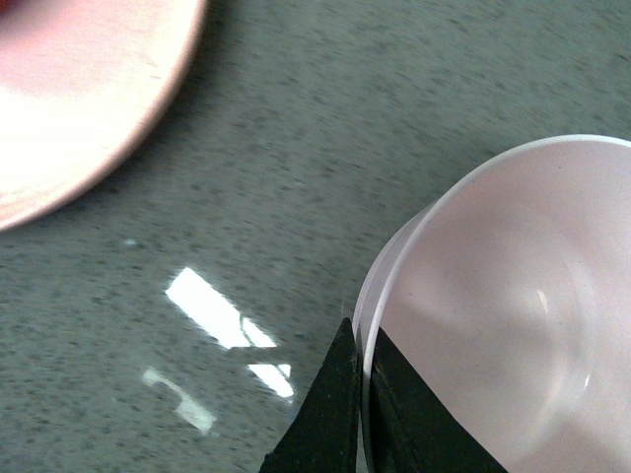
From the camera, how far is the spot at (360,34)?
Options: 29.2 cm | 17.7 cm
17.7 cm
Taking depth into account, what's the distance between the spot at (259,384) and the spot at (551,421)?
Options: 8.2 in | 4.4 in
4.4 in
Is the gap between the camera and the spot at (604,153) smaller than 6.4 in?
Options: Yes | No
Yes
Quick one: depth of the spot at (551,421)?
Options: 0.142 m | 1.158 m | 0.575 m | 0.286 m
0.142 m
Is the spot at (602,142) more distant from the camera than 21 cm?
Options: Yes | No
No
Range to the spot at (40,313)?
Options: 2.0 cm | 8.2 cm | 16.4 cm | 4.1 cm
16.4 cm
